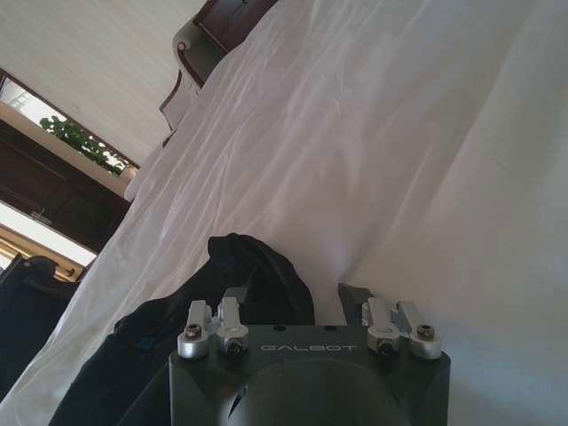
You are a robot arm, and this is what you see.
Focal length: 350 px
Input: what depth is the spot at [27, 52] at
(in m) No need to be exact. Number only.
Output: 3.48
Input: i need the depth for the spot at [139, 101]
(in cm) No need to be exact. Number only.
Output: 372
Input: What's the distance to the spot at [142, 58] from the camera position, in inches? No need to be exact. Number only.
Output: 133
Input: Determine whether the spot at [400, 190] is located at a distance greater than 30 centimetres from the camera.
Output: no
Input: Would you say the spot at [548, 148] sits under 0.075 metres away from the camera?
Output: no
